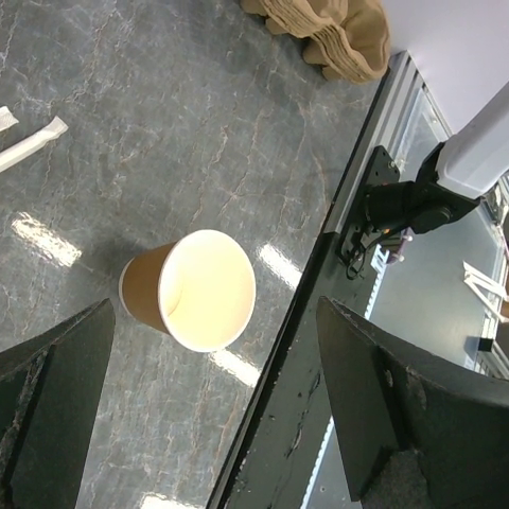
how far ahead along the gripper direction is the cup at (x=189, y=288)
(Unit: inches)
Moving straight along its axis, the tool tip reaches the level of the cup at (x=189, y=288) after 5 inches.
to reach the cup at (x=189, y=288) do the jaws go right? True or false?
false
